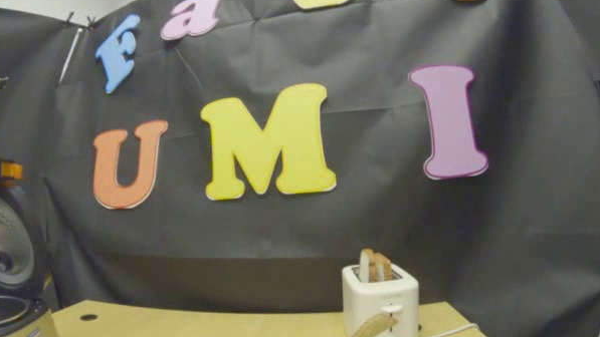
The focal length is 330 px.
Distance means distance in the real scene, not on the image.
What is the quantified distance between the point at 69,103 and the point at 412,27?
1.31 metres

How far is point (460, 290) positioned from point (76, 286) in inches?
50.62

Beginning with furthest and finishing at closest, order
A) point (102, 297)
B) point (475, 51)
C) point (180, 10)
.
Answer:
1. point (180, 10)
2. point (102, 297)
3. point (475, 51)

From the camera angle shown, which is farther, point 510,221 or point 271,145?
point 271,145

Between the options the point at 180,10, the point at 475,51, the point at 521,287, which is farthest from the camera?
the point at 180,10

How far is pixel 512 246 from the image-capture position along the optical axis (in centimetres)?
65.6

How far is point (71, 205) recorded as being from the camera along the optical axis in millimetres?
991

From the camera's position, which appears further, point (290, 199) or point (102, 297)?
point (102, 297)

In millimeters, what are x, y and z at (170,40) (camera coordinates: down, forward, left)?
(-544, 1044, 446)

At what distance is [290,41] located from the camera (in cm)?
90.1

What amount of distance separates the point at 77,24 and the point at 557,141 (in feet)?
6.64

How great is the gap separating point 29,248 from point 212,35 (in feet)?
2.89

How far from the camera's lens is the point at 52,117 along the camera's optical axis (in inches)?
45.57

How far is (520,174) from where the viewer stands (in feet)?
2.21

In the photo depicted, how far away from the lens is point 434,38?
0.77 m

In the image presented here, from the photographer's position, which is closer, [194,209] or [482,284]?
[482,284]

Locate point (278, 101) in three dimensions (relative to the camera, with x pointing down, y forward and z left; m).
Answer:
(-0.204, 0.863, 0.053)

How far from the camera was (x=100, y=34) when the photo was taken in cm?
120.2

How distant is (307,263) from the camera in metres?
0.77

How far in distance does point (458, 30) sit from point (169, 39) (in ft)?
3.04

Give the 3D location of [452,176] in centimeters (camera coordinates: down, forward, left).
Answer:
(0.6, 70.6, -35.0)

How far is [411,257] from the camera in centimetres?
73.1

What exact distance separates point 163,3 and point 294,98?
0.84 m
